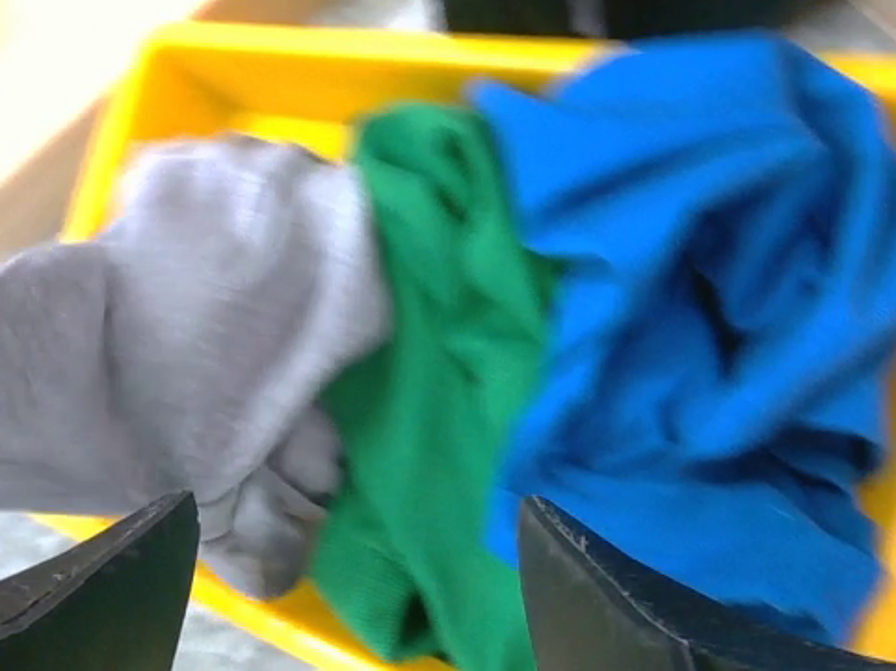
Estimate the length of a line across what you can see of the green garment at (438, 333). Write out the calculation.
Physical span ≈ 18.9 cm
Edges: (428, 653), (446, 109)
Span in pixels = sqrt((446 - 428)^2 + (653 - 109)^2) = 544 px
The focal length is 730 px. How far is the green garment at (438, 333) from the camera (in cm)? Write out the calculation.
Distance from the camera = focal length * physical span / span in pixels = 730 * 18.9 / 544 = 25.4 cm
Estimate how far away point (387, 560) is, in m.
0.260
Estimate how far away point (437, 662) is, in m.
0.263
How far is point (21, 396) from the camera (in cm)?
19.2
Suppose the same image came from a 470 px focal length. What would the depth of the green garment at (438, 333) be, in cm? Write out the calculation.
Distance from the camera = focal length * physical span / span in pixels = 470 * 18.9 / 544 = 16.3 cm
